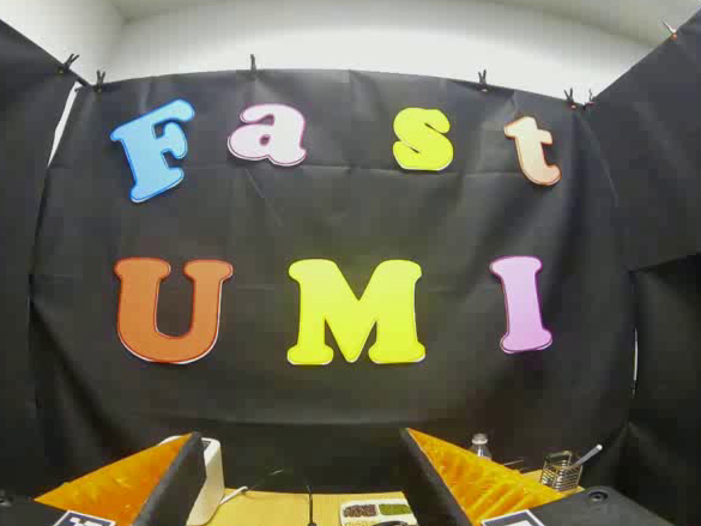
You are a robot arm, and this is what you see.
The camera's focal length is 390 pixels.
the spot at (388, 282) / the condiment tray at (375, 514) distance: 61 cm
Distance (the spot at (227, 120), the spot at (368, 467)): 116 cm
sensor-to-spot at (227, 120) distance: 104 cm
range to the condiment tray at (375, 514): 59 cm
viewer distance to the spot at (388, 282): 95 cm
camera range to the spot at (271, 115): 106 cm
the spot at (464, 523) distance to camera: 7 cm
